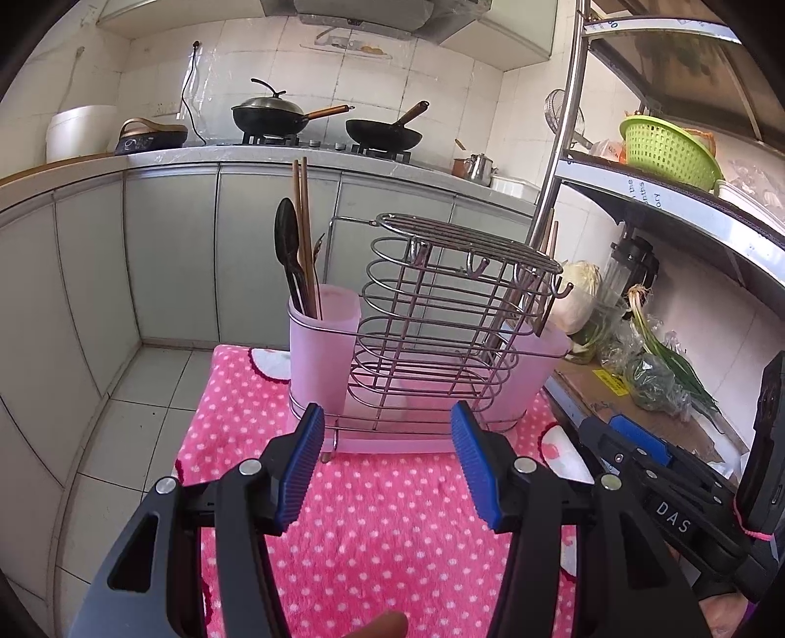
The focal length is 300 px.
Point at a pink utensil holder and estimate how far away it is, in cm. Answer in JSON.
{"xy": [323, 353], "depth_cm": 23.6}
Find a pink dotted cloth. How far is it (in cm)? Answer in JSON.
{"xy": [388, 530], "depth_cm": 23.9}
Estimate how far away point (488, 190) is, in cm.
94.6
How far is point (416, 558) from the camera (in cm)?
21.7
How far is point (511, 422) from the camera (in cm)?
32.5
